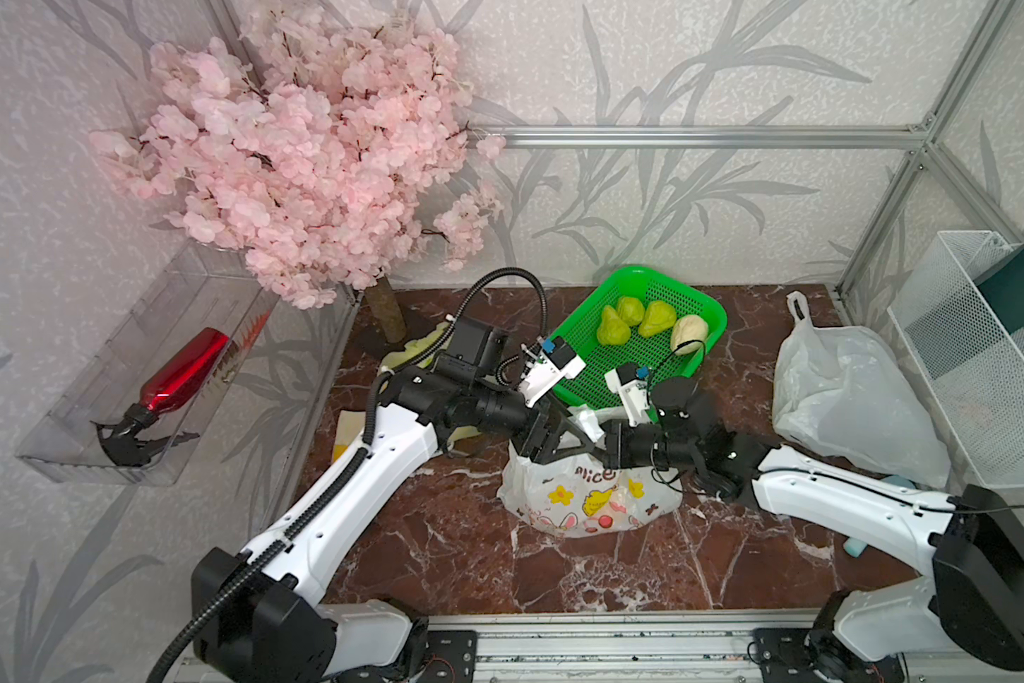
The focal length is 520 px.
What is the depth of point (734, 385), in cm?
105.9
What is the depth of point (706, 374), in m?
1.077
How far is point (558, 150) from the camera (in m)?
1.011
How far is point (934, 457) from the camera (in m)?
0.901
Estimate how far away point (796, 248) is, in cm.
120.1
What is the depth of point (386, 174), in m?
0.736
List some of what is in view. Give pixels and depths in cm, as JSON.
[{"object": "pink cherry blossom tree", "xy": [325, 155], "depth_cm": 73.2}, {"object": "green pear with stem", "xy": [611, 331], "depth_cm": 107.1}, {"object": "red black hair brush", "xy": [123, 440], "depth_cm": 59.6}]
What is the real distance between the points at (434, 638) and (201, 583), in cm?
44.8
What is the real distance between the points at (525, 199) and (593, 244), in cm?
18.9
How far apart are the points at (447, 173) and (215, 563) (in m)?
0.619
